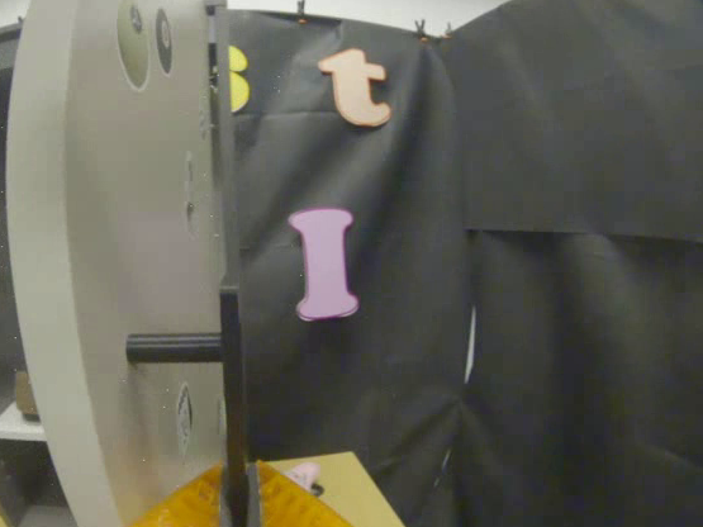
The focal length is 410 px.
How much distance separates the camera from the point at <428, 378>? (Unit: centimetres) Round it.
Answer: 98 cm
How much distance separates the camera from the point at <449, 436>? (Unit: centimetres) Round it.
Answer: 99 cm
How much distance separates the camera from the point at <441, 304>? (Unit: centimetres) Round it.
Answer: 98 cm
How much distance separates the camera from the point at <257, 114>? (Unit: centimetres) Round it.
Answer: 82 cm
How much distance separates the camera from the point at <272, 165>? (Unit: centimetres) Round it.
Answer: 82 cm
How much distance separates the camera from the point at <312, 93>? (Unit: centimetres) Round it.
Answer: 86 cm
